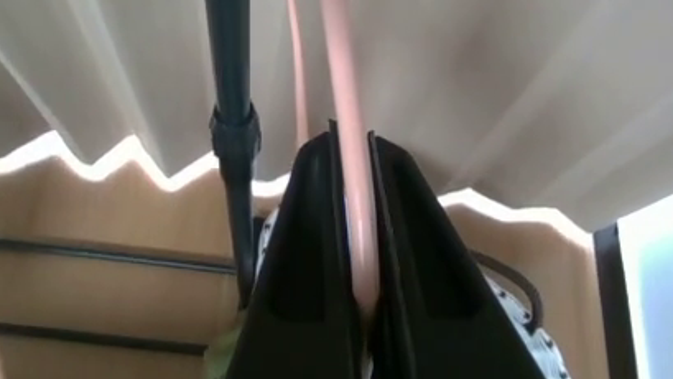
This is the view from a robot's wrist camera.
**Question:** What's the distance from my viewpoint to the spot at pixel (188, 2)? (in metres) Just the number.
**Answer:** 0.591

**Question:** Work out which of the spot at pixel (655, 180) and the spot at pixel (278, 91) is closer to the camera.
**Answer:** spot at pixel (278, 91)

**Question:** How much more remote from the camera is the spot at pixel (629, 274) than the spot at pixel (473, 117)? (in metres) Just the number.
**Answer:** 0.196

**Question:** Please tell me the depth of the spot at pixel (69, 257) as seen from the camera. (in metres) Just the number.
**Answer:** 0.987

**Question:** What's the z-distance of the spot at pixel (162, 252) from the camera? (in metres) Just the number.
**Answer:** 1.017

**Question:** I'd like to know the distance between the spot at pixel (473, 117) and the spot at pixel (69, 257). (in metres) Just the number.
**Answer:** 0.773

